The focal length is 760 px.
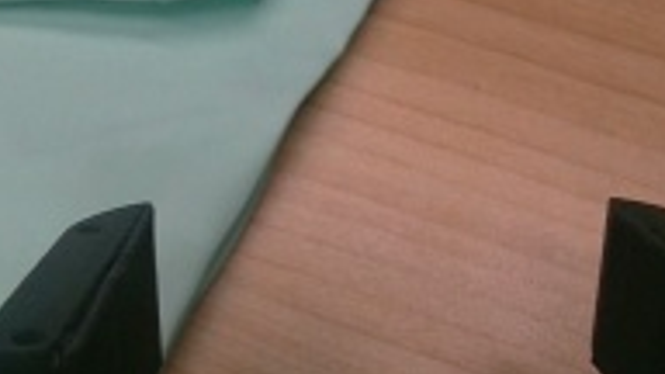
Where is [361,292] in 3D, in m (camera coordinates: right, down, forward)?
(0.005, 0.018, 0.126)

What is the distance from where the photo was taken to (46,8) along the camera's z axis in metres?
0.155

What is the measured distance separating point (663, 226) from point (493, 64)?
71mm

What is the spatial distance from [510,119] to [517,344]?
0.146ft

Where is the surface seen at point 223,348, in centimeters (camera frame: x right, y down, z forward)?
(-1.8, 2.6, 12.1)

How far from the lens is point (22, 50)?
150mm

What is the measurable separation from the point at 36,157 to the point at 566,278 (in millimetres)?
96

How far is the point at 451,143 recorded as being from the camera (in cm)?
14.2

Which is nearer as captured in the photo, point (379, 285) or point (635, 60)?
point (379, 285)

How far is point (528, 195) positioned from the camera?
13.6 cm

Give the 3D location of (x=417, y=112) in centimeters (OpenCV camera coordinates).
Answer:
(1.6, -1.4, 14.5)

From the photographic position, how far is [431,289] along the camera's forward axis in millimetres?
127

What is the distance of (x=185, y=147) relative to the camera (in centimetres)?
13.8

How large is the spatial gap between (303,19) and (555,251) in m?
0.068

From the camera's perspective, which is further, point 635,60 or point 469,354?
point 635,60

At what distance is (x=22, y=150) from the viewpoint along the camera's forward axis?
137 millimetres

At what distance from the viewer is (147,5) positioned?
0.514 ft

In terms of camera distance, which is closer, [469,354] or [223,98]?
[469,354]

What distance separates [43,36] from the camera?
151 mm

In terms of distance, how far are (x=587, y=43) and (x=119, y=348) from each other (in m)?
0.116

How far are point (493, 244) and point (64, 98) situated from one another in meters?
0.085
